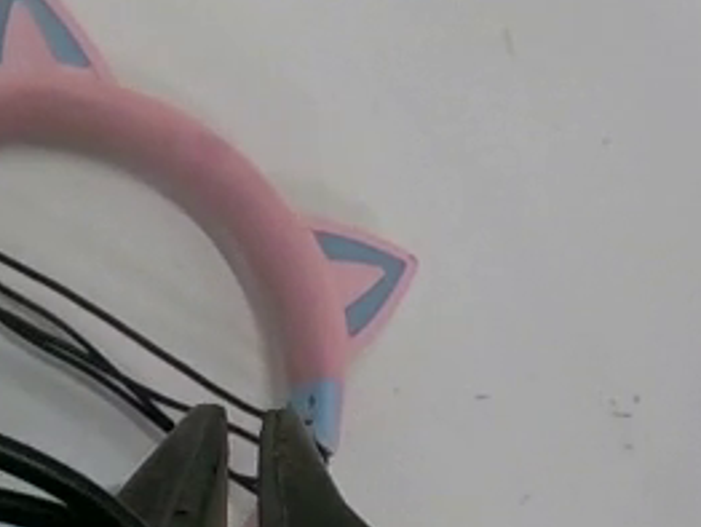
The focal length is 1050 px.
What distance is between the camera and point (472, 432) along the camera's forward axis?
0.423 meters

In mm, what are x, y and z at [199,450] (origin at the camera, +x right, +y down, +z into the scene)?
(-18, 22, 122)

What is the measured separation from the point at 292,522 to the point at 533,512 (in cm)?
35.7

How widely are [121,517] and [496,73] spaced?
1.253 ft

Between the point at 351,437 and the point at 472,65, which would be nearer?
the point at 351,437

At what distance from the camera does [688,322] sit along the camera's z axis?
50.1 centimetres

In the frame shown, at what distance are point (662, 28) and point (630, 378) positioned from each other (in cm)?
16.8

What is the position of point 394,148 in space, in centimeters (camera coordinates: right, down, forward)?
(1.7, -4.5, 41.6)

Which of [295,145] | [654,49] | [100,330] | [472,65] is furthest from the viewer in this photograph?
[654,49]

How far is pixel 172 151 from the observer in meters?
0.338

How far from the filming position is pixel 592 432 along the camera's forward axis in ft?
1.508

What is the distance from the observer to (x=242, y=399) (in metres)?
0.364

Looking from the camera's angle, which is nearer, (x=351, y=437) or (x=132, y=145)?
(x=132, y=145)

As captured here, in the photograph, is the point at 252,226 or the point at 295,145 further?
the point at 295,145

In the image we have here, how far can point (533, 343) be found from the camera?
0.445 meters

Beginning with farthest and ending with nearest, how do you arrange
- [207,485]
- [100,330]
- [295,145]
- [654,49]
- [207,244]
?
1. [654,49]
2. [295,145]
3. [207,244]
4. [100,330]
5. [207,485]

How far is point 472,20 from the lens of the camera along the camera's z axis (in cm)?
44.5

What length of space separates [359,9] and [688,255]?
0.204 m

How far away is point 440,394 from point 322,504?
1.038 ft

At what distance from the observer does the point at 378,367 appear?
40.1cm

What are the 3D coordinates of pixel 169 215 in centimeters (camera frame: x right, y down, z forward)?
(-6.2, -1.6, 35.7)

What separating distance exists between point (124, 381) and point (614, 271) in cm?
23.8

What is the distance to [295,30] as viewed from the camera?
1.297 ft
